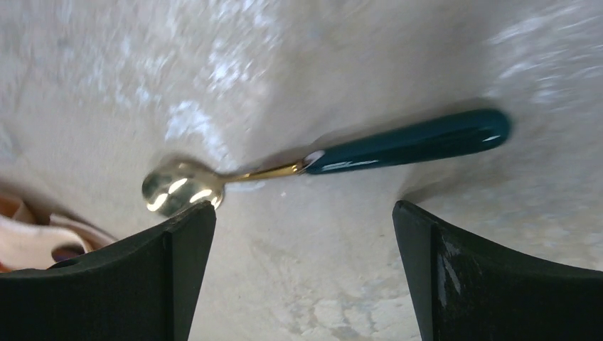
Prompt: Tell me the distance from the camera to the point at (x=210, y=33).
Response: About 12.2 cm

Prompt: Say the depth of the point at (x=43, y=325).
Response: About 5.6 cm

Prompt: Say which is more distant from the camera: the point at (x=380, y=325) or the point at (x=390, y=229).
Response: The point at (x=380, y=325)

